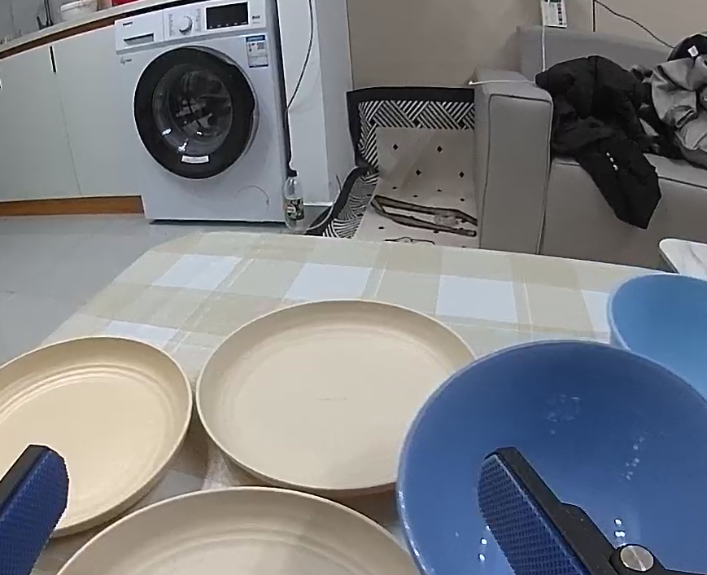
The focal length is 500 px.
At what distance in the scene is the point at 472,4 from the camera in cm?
197.4

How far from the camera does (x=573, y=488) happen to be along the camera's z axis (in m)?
0.262

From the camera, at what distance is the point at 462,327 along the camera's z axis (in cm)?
45.6

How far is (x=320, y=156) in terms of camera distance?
1848mm

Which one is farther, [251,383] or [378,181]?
[378,181]

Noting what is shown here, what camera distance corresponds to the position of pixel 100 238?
1995mm

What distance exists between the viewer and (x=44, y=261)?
1.833 m

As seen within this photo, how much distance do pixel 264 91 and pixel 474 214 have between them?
98.1cm

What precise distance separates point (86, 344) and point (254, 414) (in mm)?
172

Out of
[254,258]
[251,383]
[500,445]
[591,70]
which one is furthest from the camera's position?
[591,70]

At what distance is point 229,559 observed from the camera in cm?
24.5

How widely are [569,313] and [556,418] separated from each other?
0.755ft

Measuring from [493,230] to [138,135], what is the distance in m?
1.431

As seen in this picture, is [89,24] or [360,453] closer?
[360,453]

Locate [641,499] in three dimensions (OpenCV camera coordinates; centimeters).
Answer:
(17.2, 11.7, 23.6)

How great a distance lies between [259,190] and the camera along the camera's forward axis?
1913 millimetres

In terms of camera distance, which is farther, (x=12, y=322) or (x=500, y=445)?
(x=12, y=322)

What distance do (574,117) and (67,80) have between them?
7.015 feet

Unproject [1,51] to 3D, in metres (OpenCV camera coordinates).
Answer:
(-1.786, -1.296, 1.928)

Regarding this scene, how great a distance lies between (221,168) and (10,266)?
1.055 m

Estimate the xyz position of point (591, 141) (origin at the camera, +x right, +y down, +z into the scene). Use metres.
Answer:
(0.755, -0.452, 1.386)

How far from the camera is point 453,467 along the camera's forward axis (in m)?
0.236

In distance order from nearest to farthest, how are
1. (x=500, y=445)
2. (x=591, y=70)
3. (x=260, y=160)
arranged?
(x=500, y=445), (x=591, y=70), (x=260, y=160)
